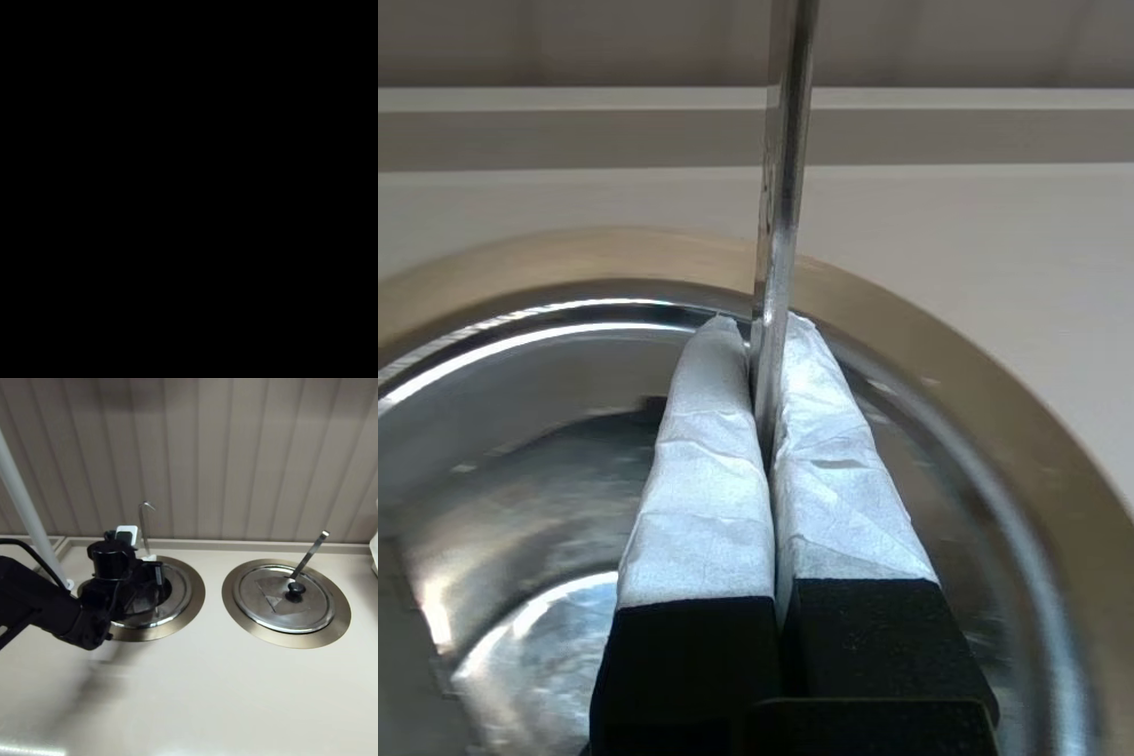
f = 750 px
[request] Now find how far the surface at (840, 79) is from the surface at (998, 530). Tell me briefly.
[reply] About 199 mm apart.
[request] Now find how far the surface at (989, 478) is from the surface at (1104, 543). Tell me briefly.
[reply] About 38 mm apart.
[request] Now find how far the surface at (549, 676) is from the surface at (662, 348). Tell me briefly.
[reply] About 109 mm apart.
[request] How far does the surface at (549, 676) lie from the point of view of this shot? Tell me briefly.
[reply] Somewhere near 181 mm.
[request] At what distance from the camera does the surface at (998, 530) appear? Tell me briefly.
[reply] 226 mm from the camera.
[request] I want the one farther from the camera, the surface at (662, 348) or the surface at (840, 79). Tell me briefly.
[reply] The surface at (840, 79) is deeper.
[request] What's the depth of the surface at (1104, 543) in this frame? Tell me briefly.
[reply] That's 232 mm.
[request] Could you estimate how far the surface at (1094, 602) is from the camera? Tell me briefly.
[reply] The camera is 219 mm from the surface at (1094, 602).
